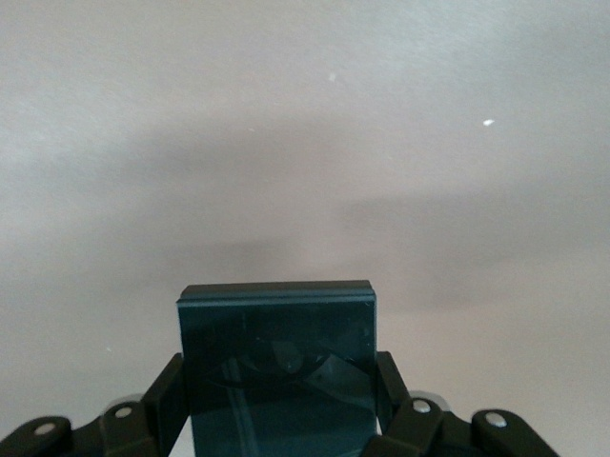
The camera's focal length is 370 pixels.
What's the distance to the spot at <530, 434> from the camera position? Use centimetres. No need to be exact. about 9 cm
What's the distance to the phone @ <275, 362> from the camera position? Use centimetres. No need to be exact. about 13 cm
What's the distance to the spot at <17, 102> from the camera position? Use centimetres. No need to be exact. about 22 cm
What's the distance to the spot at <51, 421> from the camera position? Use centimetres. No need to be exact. about 10 cm
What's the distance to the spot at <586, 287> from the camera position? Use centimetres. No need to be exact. about 26 cm
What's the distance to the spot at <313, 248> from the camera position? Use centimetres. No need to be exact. about 25 cm
